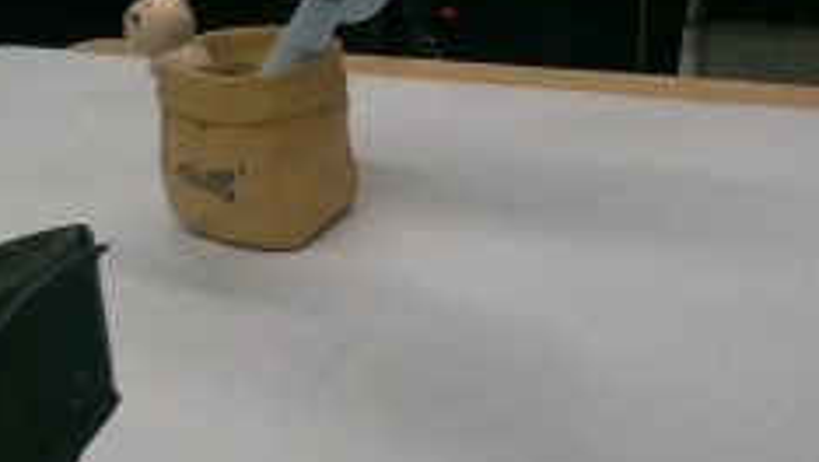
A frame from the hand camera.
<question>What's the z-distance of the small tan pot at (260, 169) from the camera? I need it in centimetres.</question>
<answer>Its depth is about 30.0 cm.</answer>
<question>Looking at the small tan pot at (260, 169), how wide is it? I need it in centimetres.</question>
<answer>Just about 7.7 cm.</answer>
